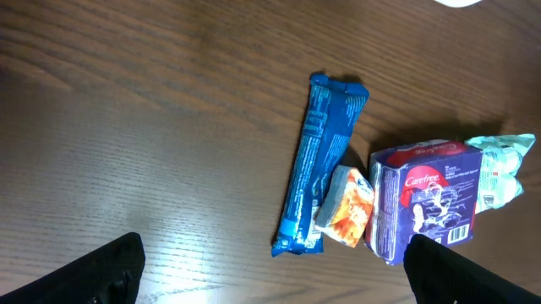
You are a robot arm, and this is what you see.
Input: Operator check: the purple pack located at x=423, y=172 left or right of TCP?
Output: right
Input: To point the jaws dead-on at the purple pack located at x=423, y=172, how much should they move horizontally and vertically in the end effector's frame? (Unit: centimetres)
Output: right 15.5 and down 6.9
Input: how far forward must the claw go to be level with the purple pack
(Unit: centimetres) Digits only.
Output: 17.1
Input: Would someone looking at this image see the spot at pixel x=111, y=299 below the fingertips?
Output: yes
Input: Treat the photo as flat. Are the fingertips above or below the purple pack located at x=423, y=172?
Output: below
